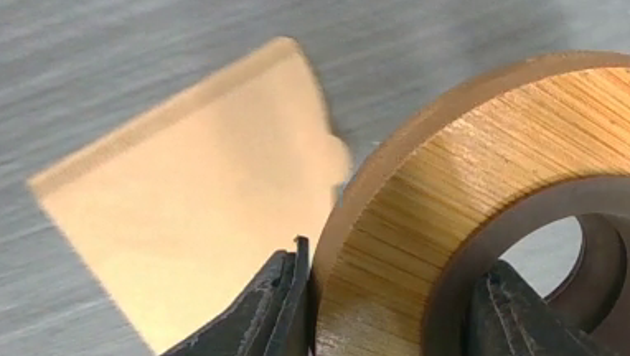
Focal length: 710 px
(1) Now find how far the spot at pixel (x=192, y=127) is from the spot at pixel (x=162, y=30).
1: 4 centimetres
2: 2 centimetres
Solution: 1
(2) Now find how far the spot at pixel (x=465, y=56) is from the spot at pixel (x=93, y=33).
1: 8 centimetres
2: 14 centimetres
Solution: 2
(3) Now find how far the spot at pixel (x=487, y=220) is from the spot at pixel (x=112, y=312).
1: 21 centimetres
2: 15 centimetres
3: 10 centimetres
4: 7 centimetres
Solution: 1
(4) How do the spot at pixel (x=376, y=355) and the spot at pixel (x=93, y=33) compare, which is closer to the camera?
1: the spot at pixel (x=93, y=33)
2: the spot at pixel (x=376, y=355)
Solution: 2
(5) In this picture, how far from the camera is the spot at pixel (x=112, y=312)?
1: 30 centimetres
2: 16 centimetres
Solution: 1
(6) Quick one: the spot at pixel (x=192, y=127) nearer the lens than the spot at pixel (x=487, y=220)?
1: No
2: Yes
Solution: 1
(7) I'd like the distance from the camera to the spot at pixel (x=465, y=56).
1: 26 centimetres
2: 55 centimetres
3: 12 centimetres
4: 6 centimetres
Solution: 1
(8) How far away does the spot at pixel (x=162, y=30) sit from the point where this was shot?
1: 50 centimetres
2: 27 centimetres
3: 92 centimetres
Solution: 2
